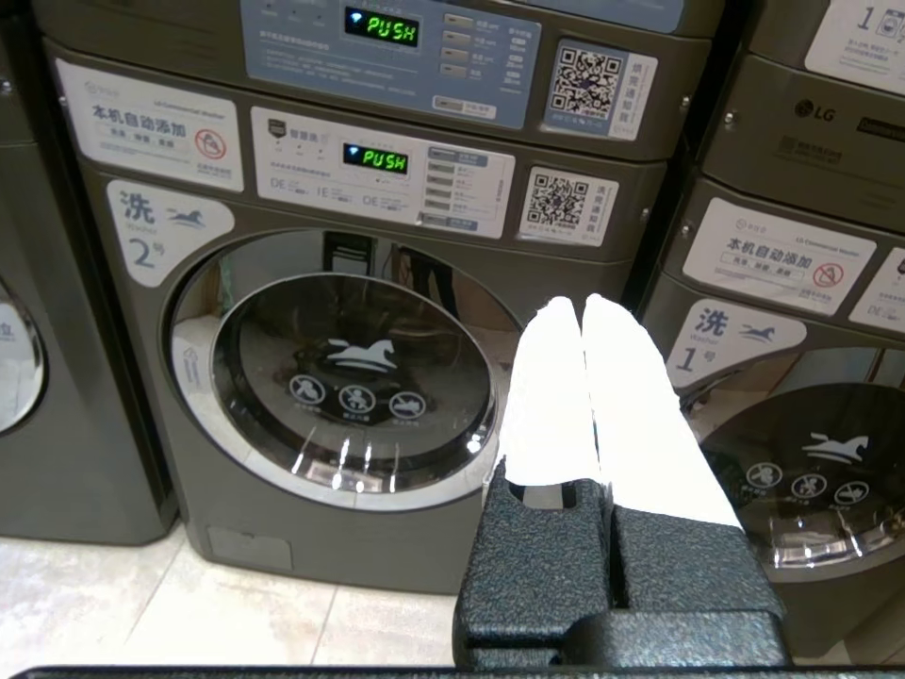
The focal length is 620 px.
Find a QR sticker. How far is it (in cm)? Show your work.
Position in the image: (570, 199)
Edge pixels: (526, 200), (609, 216)
Size in pixels = √((609 - 526)² + (216 - 200)²) = 85 px
True size ≈ 9.9 cm
Depth = focal length · true size / size in pixels = 620 · 9.9 / 85 = 72.2 cm
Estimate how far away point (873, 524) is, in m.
1.06
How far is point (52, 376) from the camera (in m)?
0.91
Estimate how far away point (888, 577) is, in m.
1.16
